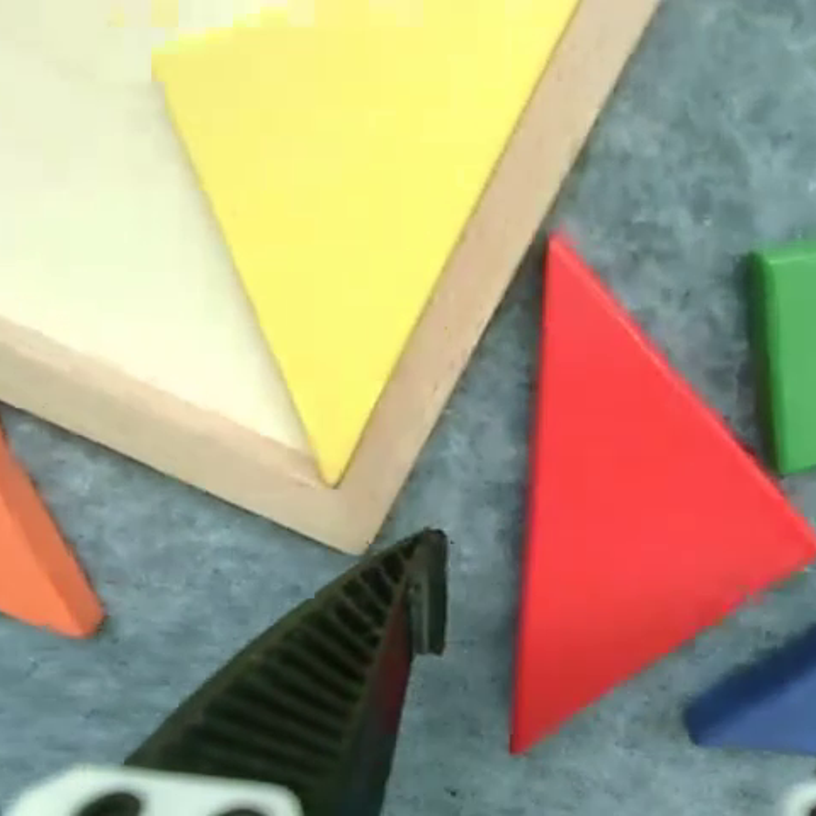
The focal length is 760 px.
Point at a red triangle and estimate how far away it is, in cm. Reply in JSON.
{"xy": [629, 495], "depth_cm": 11.8}
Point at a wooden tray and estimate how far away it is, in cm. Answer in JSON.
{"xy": [459, 342], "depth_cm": 11.5}
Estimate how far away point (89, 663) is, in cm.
14.7
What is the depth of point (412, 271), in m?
0.111
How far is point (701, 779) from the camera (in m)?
0.153
